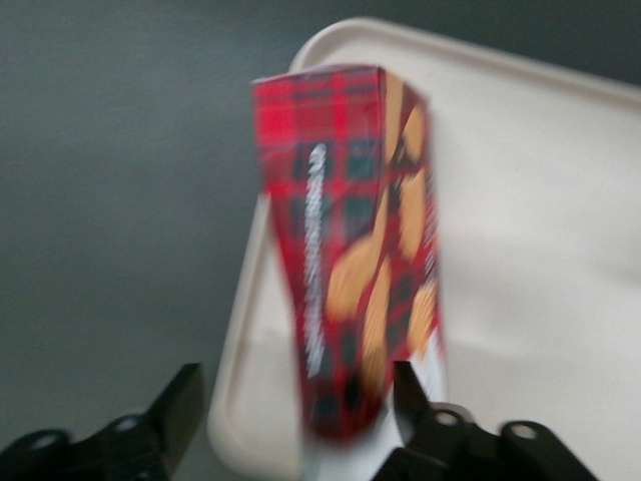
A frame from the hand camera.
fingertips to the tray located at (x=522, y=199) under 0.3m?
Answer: yep
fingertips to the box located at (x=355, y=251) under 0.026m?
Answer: nope
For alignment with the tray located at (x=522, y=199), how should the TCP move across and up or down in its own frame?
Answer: right by 0.123m and up by 0.068m
